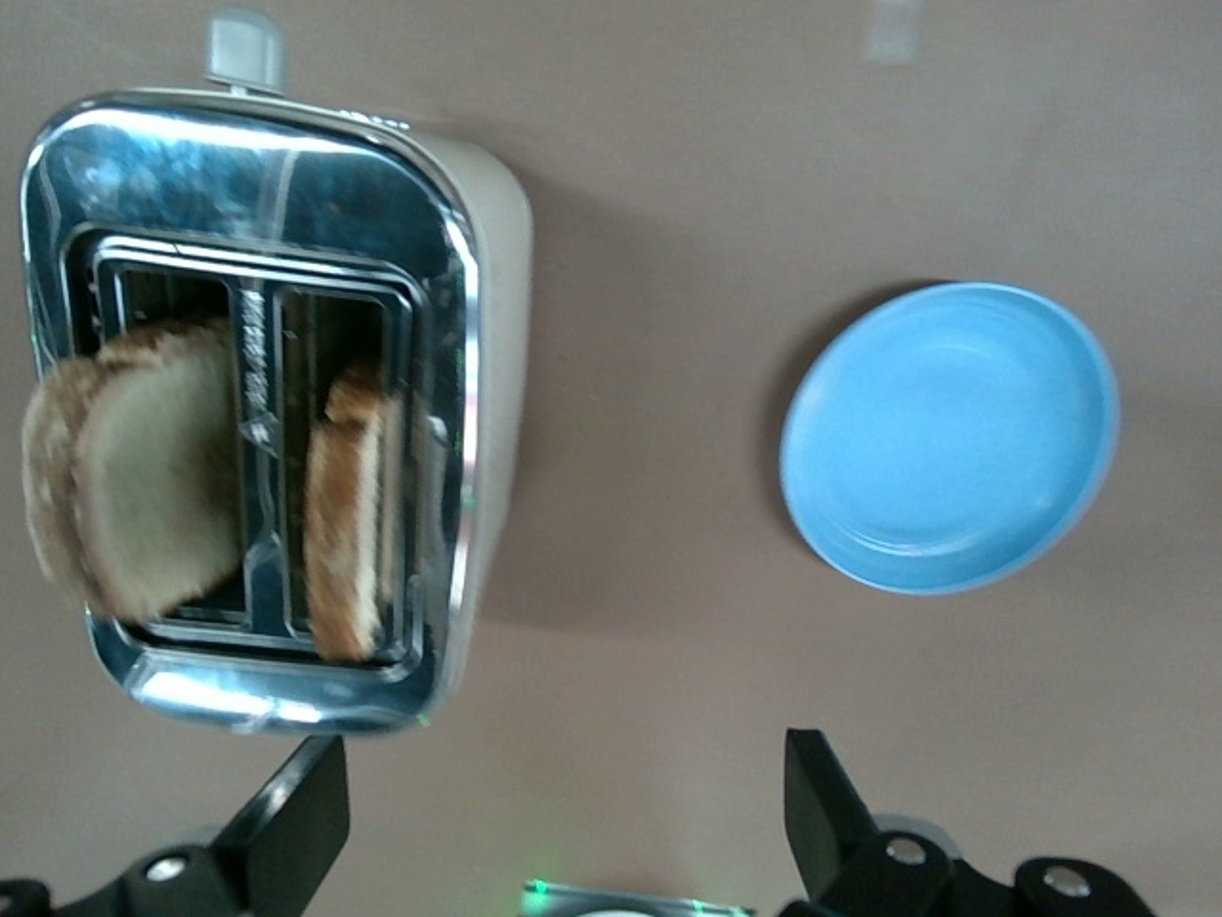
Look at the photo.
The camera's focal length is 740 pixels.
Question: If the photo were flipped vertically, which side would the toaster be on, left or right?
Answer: left

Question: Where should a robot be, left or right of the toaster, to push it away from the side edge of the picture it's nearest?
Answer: left

